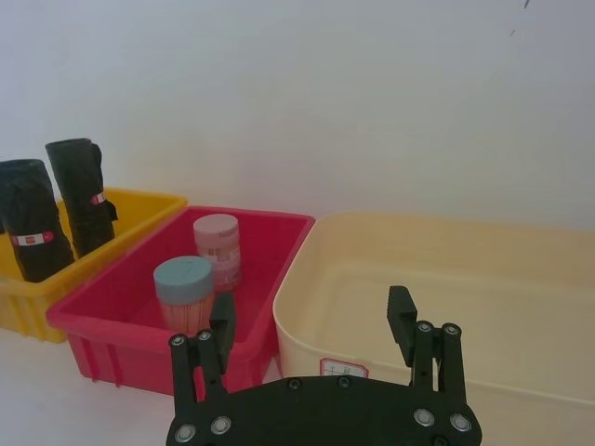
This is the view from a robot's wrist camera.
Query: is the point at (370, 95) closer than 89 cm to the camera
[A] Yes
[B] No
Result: [A] Yes
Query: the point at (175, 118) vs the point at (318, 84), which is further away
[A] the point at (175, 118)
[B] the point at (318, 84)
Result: [A] the point at (175, 118)
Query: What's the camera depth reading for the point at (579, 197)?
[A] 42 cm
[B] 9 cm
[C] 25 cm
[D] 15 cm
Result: [A] 42 cm
